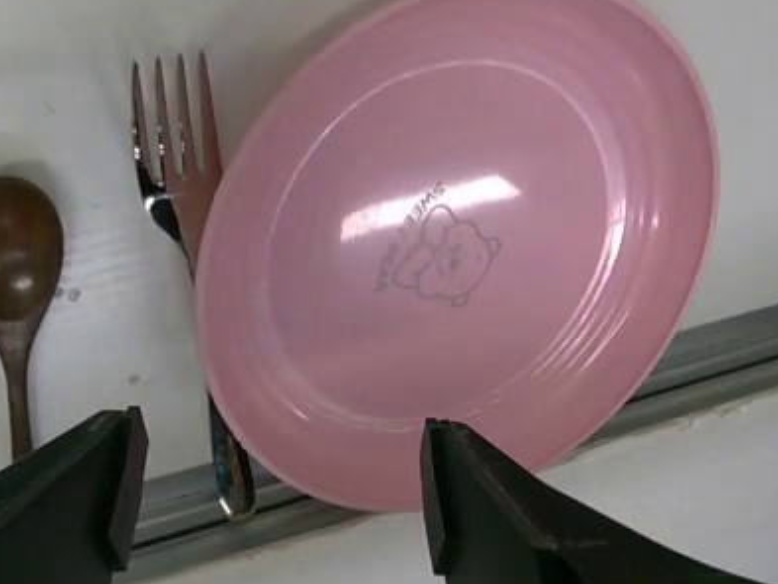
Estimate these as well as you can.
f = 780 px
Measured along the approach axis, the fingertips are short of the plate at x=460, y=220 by 13.5 cm.
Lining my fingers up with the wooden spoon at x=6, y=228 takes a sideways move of 8.1 cm to the left.
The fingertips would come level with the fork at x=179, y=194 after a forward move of 11.2 cm.
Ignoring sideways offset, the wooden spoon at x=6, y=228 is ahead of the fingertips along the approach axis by 8.4 cm.
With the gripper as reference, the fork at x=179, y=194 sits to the left.
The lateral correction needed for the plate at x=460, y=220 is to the right.
